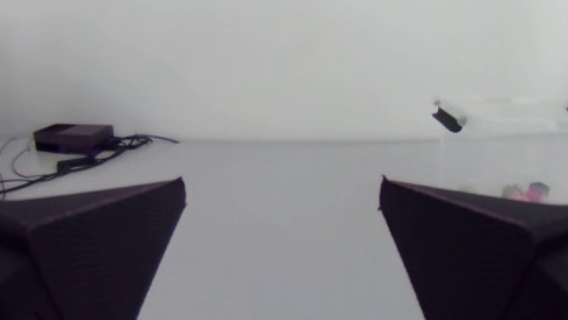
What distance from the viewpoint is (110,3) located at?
2.252 ft

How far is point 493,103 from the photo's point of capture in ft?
1.434

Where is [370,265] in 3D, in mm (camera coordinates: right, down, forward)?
(103, 132, 353)

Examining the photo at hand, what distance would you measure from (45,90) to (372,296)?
1.061 metres

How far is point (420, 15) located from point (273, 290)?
718mm

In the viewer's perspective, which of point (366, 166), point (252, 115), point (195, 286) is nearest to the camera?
point (195, 286)

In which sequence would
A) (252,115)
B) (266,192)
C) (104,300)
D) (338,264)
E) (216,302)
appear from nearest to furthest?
(104,300) → (216,302) → (338,264) → (266,192) → (252,115)

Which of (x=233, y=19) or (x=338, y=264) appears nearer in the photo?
(x=338, y=264)

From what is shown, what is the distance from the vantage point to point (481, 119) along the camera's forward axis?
29.5 cm

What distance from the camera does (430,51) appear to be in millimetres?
711

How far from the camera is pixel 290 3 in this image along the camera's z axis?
0.683 metres

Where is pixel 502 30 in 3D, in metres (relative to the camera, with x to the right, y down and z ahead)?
(0.638, -0.341, 0.674)

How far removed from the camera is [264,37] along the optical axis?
716 mm

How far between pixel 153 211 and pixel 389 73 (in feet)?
2.486

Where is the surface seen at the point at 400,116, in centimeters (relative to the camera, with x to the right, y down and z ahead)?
(30.9, -10.7, 77.9)

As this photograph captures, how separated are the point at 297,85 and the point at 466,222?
722mm

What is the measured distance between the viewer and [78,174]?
58.7 centimetres

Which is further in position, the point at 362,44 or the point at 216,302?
the point at 362,44

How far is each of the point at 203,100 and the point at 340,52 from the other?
373 mm

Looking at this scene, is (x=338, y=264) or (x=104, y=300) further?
(x=338, y=264)

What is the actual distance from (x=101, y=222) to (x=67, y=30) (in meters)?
0.975

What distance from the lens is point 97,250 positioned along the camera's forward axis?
0.061 m

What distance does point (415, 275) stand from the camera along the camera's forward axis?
0.086 metres
